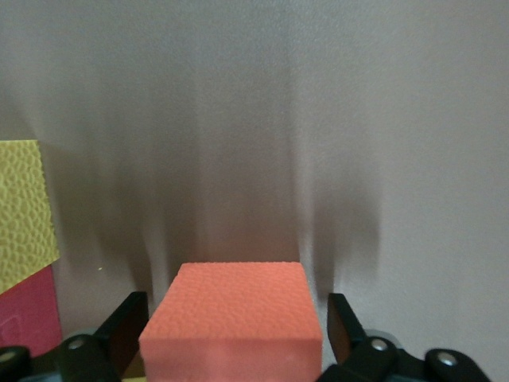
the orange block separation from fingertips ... 6.0 centimeters
